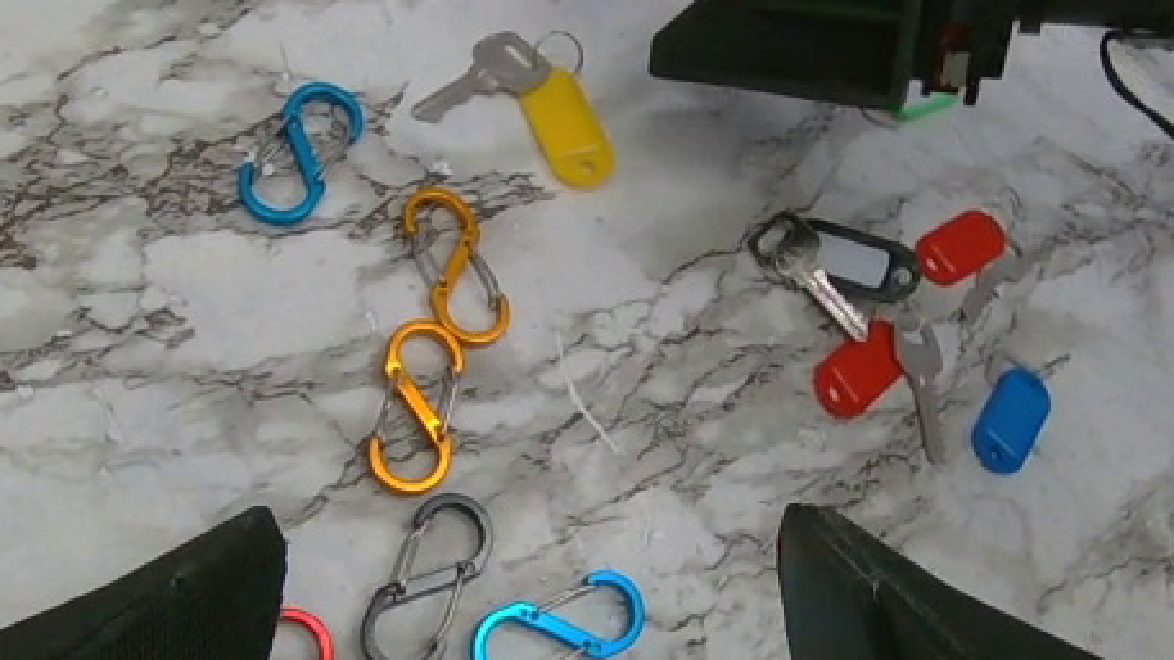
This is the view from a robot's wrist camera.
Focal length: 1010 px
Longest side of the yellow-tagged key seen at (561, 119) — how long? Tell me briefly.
4.0cm end to end.

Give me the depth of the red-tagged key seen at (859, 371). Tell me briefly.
Roughly 34.6cm.

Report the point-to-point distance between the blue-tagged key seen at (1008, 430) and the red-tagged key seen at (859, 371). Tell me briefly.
I get 6.4cm.

